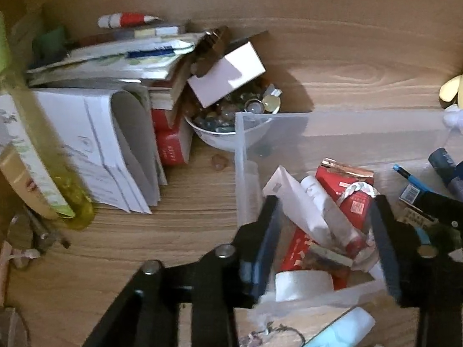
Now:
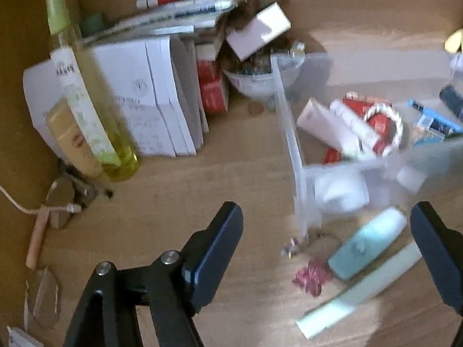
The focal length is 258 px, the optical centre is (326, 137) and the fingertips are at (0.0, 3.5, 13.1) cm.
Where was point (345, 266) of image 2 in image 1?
out of view
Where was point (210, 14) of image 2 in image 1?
[166, 58]
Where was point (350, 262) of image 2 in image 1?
out of view
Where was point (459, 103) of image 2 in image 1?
[450, 170]
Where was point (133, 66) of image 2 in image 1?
[76, 121]
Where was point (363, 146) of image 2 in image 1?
[335, 240]
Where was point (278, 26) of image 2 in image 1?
[250, 71]
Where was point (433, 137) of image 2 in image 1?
[416, 216]
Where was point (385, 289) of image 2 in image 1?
out of view
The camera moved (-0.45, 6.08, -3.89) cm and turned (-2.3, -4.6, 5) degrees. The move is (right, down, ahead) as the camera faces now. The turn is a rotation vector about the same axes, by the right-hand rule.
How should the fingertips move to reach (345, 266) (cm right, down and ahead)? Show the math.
Same point in image 1: out of view, so can't triangulate
Depth by eye ≈ 16.7 cm
Right of the camera ≈ 1.3 cm
Down from the camera ≈ 9.2 cm
From the fingertips = (right, down, depth) - fingertips = (1.3, 9.2, 16.7) - (0.0, 3.5, 13.1) = (1.3, 5.7, 3.6) cm
Would the fingertips close on that exact spot? no
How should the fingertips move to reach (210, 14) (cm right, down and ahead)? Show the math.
Same point in image 1: (166, 58)
Lens distortion: too large to triangulate
Depth by eye ≈ 20.5 cm
Right of the camera ≈ -10.9 cm
Down from the camera ≈ -11.6 cm
From the fingertips = (right, down, depth) - fingertips = (-10.9, -11.6, 20.5) - (0.0, 3.5, 13.1) = (-10.9, -15.1, 7.4) cm
Would the fingertips close on that exact spot? no
